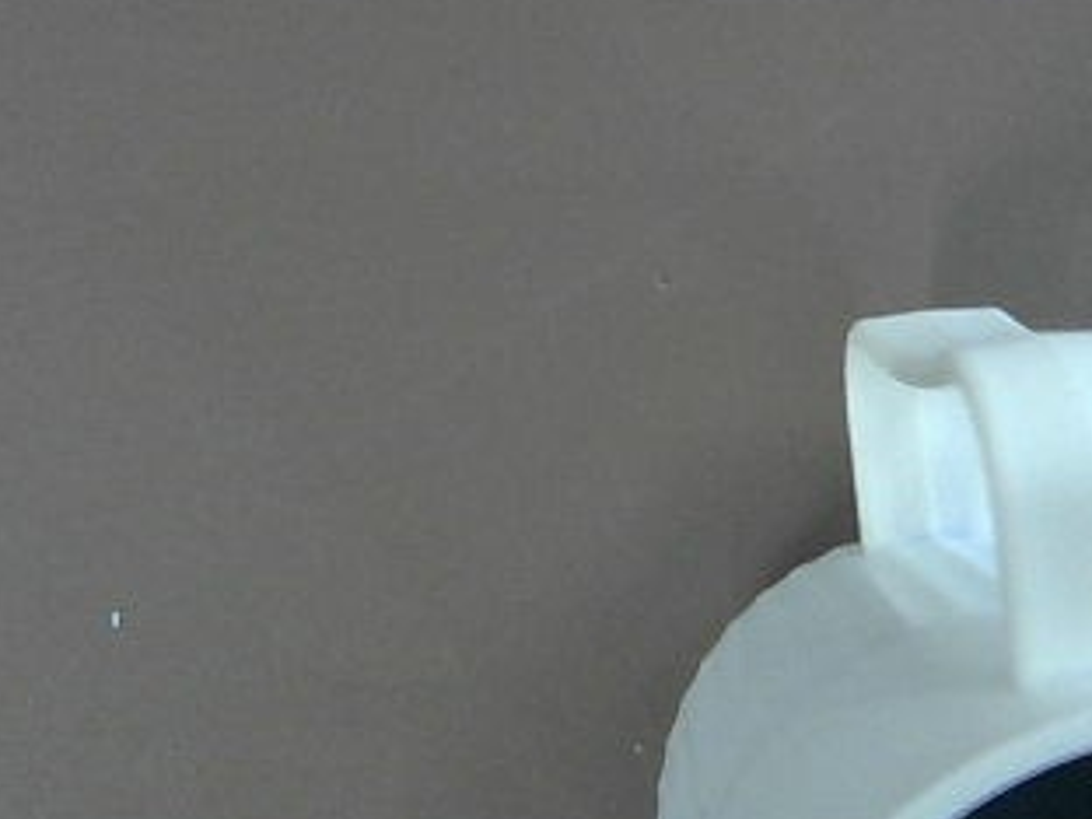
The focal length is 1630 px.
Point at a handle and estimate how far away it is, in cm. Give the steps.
Pixel: (1044, 453)
Opposite edges: (1024, 325), (1051, 681)
Size in pixels = sqrt((1051 - 1024)^2 + (681 - 325)^2) = 357 px
Real size ≈ 3.7 cm
Distance from the camera = focal length * real size / size in pixels = 1630 * 3.7 / 357 = 16.9 cm
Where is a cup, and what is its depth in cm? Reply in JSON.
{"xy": [988, 764], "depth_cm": 15.5}
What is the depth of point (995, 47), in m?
0.225
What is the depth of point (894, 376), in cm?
21.6
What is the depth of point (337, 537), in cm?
23.0
